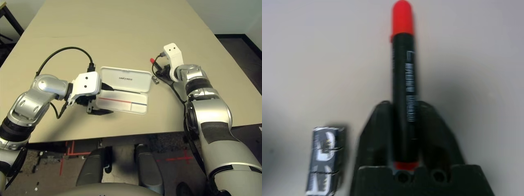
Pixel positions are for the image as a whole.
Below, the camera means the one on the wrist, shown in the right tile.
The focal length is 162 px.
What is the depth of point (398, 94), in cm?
10.7
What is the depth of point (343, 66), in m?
0.125
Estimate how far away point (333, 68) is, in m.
0.125
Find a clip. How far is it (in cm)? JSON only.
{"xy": [325, 159], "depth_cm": 9.9}
